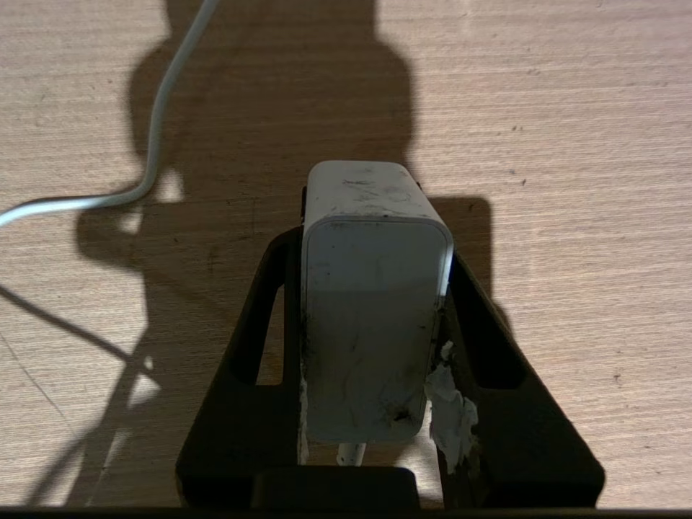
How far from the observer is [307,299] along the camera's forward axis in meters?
0.097

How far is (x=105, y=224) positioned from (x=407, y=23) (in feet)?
0.392

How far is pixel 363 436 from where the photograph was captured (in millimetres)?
115

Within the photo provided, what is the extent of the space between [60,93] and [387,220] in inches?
4.76

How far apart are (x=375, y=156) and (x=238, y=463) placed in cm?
11.3

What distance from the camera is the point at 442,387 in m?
0.095

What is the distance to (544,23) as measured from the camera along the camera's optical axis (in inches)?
6.42

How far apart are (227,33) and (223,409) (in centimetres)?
12.5

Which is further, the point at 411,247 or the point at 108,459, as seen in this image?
the point at 108,459

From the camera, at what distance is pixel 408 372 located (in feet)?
0.350

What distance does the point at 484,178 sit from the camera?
0.530 feet

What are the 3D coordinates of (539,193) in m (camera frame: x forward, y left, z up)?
(0.164, -0.066, 0.023)

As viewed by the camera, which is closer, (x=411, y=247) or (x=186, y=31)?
(x=411, y=247)

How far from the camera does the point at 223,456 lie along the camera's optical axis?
2.64 inches

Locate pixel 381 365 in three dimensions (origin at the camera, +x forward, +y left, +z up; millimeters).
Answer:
(106, -8, -24)

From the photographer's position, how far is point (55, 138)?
0.144 metres

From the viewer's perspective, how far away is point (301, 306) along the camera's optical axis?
0.321ft

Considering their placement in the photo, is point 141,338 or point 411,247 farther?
point 141,338

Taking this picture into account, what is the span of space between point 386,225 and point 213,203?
0.079m

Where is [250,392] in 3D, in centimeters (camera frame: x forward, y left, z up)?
(7.9, 1.6, -2.3)

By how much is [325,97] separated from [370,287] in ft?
0.274
